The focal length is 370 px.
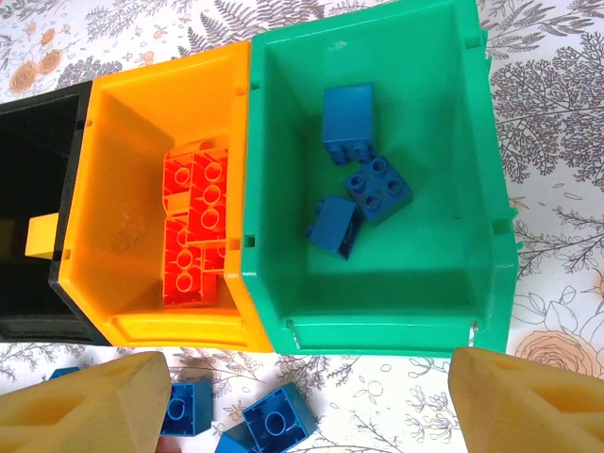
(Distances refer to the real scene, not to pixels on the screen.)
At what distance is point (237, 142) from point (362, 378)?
158 mm

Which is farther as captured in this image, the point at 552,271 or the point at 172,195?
the point at 172,195

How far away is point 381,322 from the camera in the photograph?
186 millimetres

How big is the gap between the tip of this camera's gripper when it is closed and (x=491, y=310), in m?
0.104

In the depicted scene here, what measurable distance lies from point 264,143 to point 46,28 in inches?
16.08

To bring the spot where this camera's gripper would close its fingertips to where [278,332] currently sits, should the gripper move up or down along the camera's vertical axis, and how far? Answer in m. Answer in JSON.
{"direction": "down", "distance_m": 0.022}

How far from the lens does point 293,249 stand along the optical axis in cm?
22.2

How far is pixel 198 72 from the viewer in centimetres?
22.8

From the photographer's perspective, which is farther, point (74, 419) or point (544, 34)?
point (544, 34)

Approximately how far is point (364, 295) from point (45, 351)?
0.278 metres

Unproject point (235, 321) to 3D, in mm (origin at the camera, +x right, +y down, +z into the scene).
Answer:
(-40, 55, 212)

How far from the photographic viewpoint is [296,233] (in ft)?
0.753

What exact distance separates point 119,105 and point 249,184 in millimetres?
137

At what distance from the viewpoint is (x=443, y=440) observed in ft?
0.667

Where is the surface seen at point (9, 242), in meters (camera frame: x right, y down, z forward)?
(-0.240, 0.013, 0.296)

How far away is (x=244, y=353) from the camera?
253 mm

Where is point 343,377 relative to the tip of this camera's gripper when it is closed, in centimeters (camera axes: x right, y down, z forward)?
(2.3, 5.8, 13.6)

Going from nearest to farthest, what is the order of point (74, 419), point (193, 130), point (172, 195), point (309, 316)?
point (74, 419) < point (309, 316) < point (172, 195) < point (193, 130)

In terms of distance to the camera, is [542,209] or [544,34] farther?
[544,34]

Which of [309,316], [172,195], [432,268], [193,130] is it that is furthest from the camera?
[193,130]

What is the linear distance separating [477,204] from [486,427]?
113mm

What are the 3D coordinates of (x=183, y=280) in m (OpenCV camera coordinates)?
(-0.084, 0.038, 0.255)

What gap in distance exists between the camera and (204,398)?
242 millimetres

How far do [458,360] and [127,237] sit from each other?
234mm

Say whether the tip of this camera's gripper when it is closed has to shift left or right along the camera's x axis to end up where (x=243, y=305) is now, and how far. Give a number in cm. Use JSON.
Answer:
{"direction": "left", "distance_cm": 3.4}

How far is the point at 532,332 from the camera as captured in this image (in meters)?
0.202

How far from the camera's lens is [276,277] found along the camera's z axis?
193 millimetres
